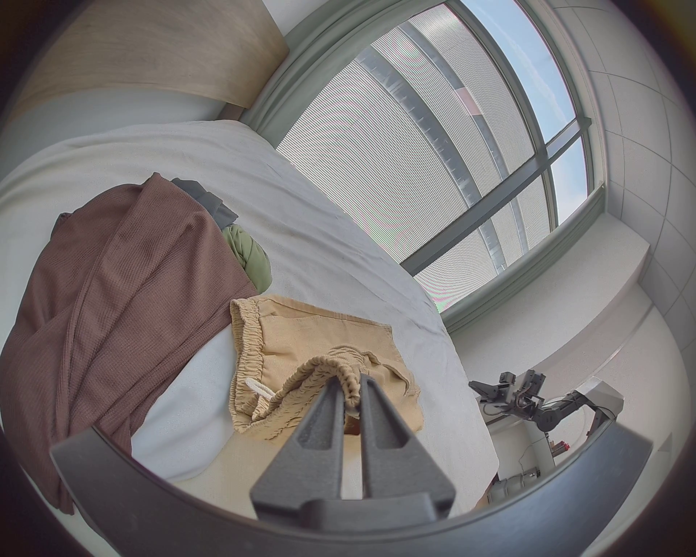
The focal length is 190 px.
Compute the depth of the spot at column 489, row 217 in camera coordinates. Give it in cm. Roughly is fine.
123 centimeters, roughly.
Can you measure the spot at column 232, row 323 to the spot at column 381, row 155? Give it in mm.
The distance is about 1264 millimeters.
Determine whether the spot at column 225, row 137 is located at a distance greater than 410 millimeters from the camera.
Yes.
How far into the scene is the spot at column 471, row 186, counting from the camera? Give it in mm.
About 1215 millimeters from the camera.
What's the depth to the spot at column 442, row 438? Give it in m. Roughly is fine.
Somewhere near 0.41 meters.
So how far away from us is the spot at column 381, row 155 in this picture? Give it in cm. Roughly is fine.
107 centimeters from the camera.
